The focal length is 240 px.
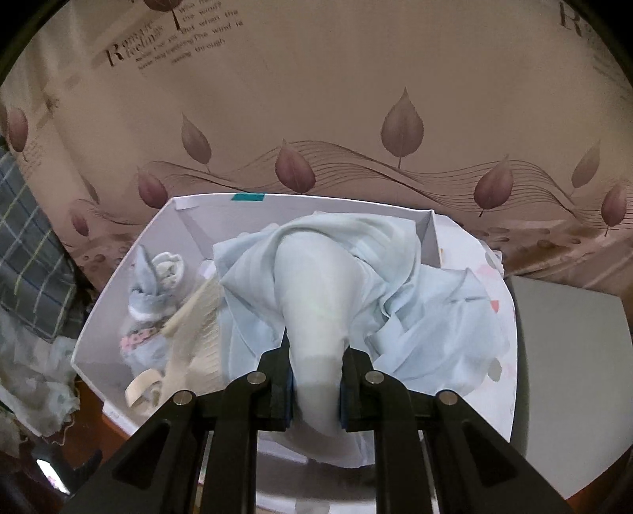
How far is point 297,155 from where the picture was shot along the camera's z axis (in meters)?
0.307

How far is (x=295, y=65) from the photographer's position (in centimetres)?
19.6

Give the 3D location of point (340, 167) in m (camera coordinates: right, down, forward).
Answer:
(0.034, -0.139, 0.316)

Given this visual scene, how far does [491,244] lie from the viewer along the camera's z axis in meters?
0.363

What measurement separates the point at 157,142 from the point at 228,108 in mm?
156

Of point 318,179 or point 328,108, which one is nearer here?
point 328,108

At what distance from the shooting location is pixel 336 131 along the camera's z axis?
266 mm

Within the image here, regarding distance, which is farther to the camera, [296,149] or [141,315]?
[296,149]

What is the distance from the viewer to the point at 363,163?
303 millimetres

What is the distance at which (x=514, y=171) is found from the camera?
0.731ft

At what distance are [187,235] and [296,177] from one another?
0.176 m

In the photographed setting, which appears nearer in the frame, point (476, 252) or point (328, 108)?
point (328, 108)

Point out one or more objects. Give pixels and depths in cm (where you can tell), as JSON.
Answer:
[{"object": "white box", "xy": [103, 312]}, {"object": "pale blue underwear", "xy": [317, 301]}, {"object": "leaf-patterned bedspread", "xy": [317, 99], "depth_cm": 23.2}]

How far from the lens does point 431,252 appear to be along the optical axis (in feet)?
0.635

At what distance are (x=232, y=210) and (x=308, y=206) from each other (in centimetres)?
8.7

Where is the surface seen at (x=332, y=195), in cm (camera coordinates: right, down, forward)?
(2.6, -11.2, 36.2)

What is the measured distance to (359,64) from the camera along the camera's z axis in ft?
0.603

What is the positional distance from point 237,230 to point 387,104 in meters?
0.228
